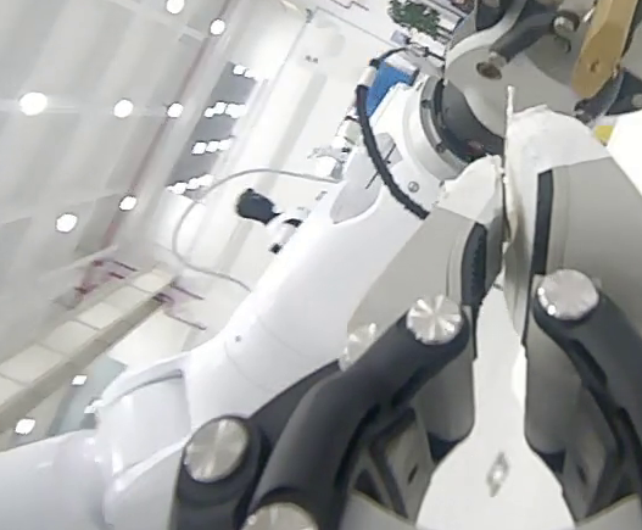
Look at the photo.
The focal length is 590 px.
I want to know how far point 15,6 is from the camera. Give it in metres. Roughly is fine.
3.9 metres

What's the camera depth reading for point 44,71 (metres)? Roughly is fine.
4.5 metres

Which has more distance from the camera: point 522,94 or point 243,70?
point 243,70

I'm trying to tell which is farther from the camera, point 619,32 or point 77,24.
point 77,24

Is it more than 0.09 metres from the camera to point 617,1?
yes

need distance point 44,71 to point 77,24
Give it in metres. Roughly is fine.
0.4 metres

